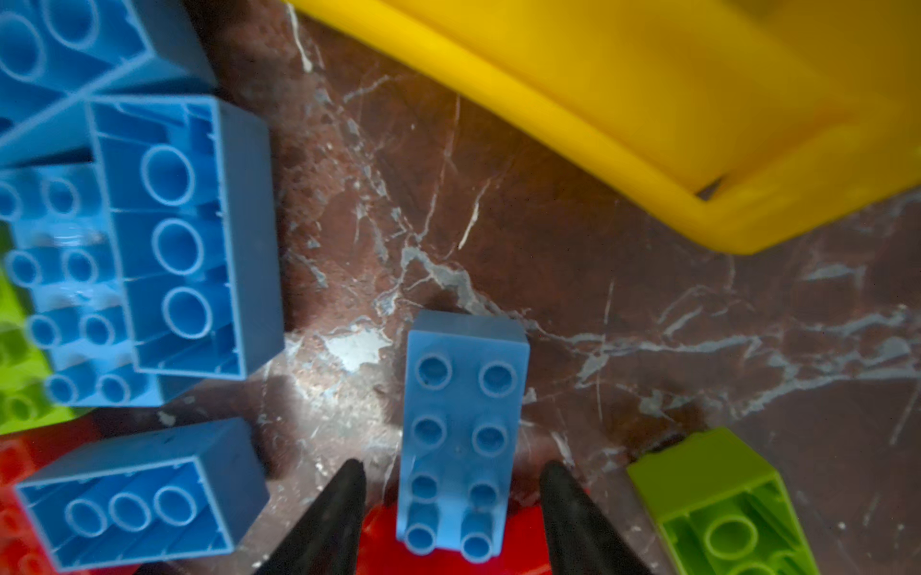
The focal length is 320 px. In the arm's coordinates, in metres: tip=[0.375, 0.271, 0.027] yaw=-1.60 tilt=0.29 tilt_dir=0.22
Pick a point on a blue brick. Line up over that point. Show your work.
Blue brick: at (466, 409)
Where the gripper would land: (451, 473)
Gap right in the image ≈ 0.004 m
Gap up in the image ≈ 0.022 m
Image right, in the arm's axes = (cos(yaw), sin(yaw)) = (cos(-1.60), sin(-1.60)) = (-0.029, -1.000)
Image up, in the arm's axes = (-sin(yaw), cos(yaw)) = (1.000, -0.029)
Move = gap right × image right + gap up × image up = 0.004 × (-0.029, -1.000) + 0.022 × (1.000, -0.029) = (0.022, -0.005) m
Goal = tip + move = (0.375, 0.271) + (0.022, -0.005) = (0.397, 0.266) m
Distance to move = √(0.022² + (-0.005)²) = 0.023 m
Lined up before the move (within 0.02 m)? 0.023 ≥ 0.02, so no
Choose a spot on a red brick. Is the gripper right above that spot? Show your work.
Red brick: at (379, 543)
Where the gripper would land: (451, 473)
Gap right in the image ≈ -0.023 m
Gap up in the image ≈ -0.029 m
Image right, in the arm's axes = (cos(yaw), sin(yaw)) = (cos(-1.60), sin(-1.60)) = (-0.029, -1.000)
Image up, in the arm's axes = (-sin(yaw), cos(yaw)) = (1.000, -0.029)
Move = gap right × image right + gap up × image up = -0.023 × (-0.029, -1.000) + (-0.029) × (1.000, -0.029) = (-0.028, 0.024) m
Goal = tip + move = (0.375, 0.271) + (-0.028, 0.024) = (0.347, 0.295) m
Distance to move = √((-0.028)² + 0.024²) = 0.037 m
Lined up (within 0.02 m)? 0.037 ≥ 0.02, so no
